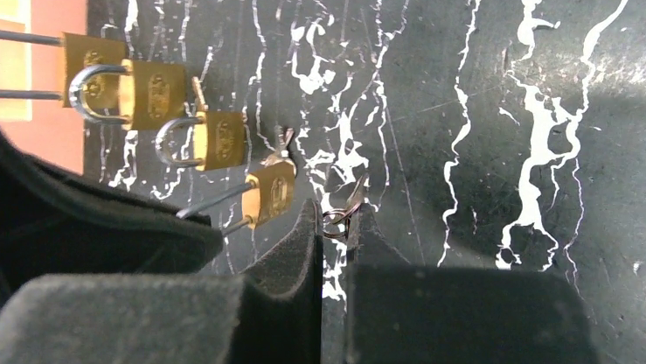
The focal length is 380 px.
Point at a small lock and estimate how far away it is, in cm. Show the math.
Position in the image: (151, 80)
Edges: (126, 59), (126, 129)
Span in the image = 129 - 59 = 70 px
Real span ≈ 4.7 cm
Depth = focal length × real span / span in the image = 380 × 4.7 / 70 = 25.5 cm
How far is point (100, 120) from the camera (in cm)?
23.9
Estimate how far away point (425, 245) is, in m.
0.199
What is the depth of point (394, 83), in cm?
19.7
